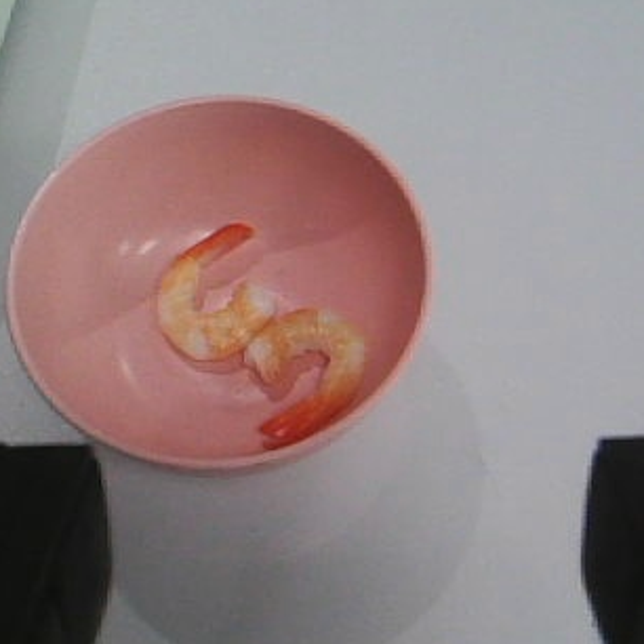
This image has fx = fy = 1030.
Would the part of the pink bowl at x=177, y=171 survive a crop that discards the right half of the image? Yes
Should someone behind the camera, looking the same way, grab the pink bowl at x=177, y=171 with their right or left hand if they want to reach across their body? Right
